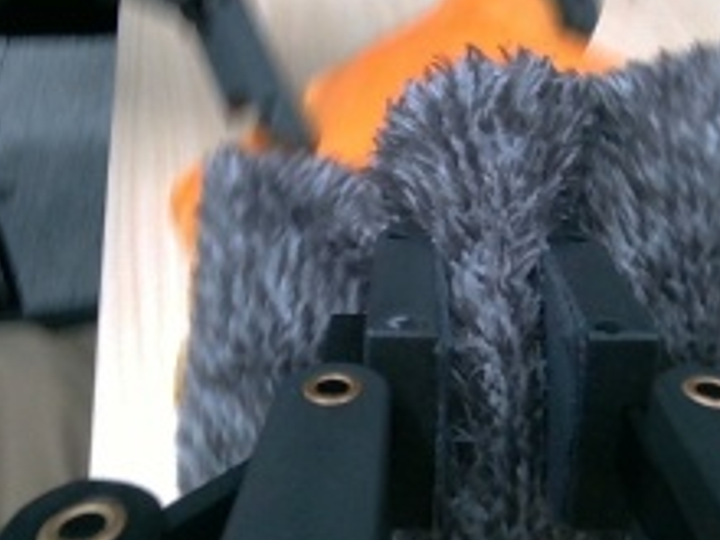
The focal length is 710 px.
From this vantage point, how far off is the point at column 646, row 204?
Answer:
About 9.2 centimeters
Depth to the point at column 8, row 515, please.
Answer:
About 29.2 centimeters
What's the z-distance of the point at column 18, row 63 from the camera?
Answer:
About 157.1 centimeters
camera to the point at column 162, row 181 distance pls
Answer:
About 28.7 centimeters
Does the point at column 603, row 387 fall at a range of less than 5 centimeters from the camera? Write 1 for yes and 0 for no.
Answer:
0
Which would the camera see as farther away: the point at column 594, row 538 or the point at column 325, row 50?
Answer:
The point at column 325, row 50
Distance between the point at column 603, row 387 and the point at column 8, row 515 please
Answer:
About 28.4 centimeters
